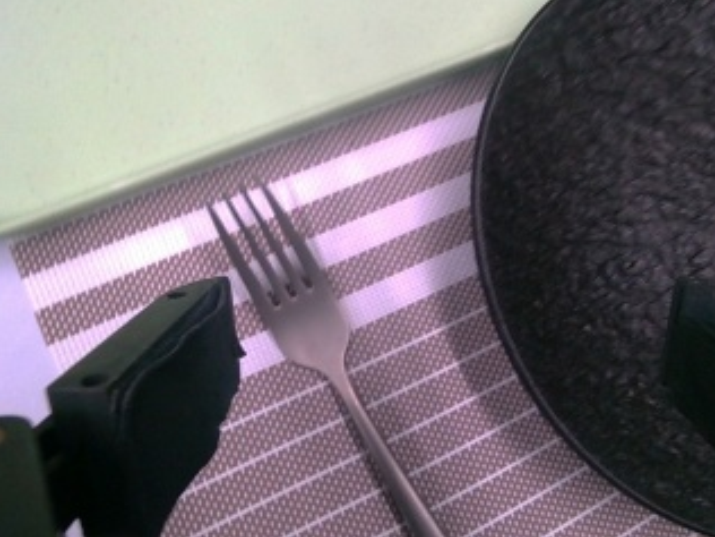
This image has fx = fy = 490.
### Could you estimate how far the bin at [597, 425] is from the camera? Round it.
The camera can't see the bin from here.

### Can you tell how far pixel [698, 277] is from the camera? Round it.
It's about 16 centimeters away.

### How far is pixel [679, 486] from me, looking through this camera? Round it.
Its depth is about 14 centimeters.

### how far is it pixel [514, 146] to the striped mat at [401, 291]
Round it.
Straight line: 6 centimeters.

